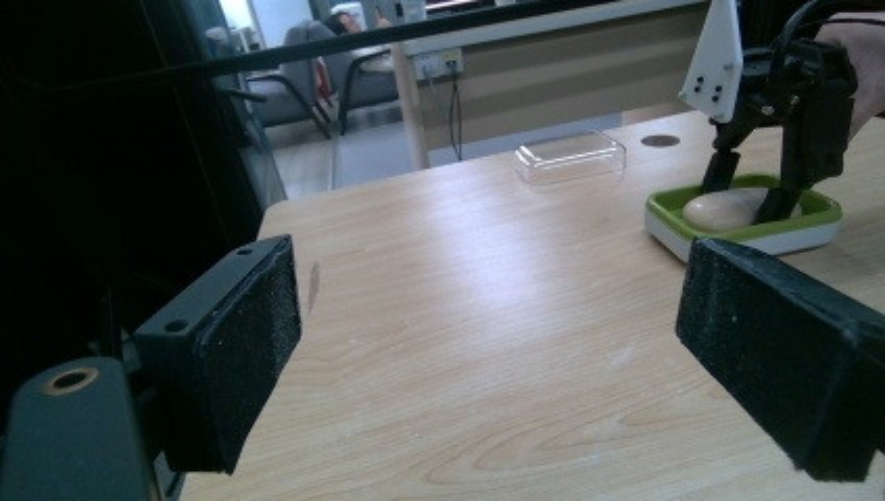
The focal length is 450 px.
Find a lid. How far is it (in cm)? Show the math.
Position in the image: (570, 157)
Opposite edges: (517, 167), (622, 148)
Apparent size = √((622 − 517)² + (167 − 148)²) = 107 px
Real size ≈ 13.2 cm
Depth = focal length × real size ÷ apparent size = 450 × 13.2 ÷ 107 = 55.5 cm
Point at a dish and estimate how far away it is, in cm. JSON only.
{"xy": [744, 224], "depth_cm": 35.8}
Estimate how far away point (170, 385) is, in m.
0.065
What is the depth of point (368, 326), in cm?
37.7
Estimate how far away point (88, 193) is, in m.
1.242
